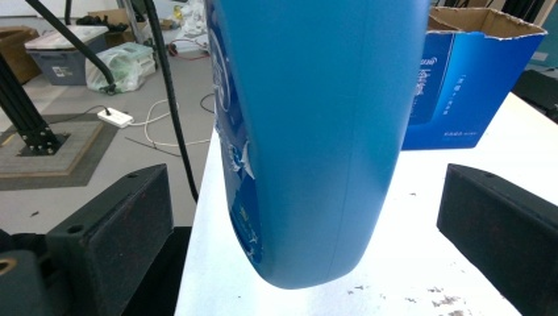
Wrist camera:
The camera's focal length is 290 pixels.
The scene depth at the spot at [29, 186] is 1244mm.
The spot at [29, 186] and the spot at [115, 240] are 1587mm apart.
Checking the spot at [200, 50] against the spot at [442, 281], the farther from the camera turns out to be the spot at [200, 50].
The segment joining the spot at [520, 37] and the spot at [133, 220] has a length of 407mm.
Ranking the spot at [133, 220] and the spot at [520, 37] by depth, the farther comes out as the spot at [520, 37].
